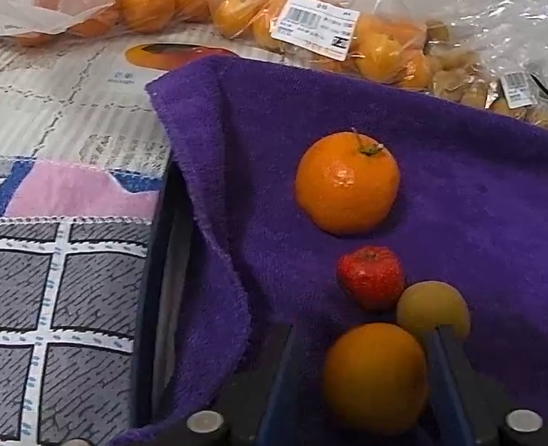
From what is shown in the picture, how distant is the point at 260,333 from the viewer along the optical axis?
0.142m

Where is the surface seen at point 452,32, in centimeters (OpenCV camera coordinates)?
(12.9, -14.5, 29.5)

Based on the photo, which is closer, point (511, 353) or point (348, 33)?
point (511, 353)

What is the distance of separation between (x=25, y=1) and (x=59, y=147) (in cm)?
10.5

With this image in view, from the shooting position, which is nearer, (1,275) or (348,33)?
(1,275)

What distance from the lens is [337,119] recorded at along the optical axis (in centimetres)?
21.8

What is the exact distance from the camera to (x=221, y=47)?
29.6cm

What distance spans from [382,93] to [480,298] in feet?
0.375

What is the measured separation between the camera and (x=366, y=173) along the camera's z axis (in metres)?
0.166

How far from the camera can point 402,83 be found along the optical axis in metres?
0.292

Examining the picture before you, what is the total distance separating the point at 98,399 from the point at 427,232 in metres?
0.154

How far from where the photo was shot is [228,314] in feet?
0.442

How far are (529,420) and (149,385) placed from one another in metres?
0.086

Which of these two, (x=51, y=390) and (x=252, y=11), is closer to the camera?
(x=51, y=390)

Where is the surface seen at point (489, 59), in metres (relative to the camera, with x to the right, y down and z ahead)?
(0.153, -0.121, 0.283)

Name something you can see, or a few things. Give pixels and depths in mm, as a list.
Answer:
- smooth orange fruit [375,378]: 109 mm
- stemmed mandarin [348,182]: 165 mm
- yellowish-green fruit [433,309]: 141 mm
- small red fruit [369,277]: 149 mm
- purple towel [517,213]: 221 mm

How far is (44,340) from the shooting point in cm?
12.9

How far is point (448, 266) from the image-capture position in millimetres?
184
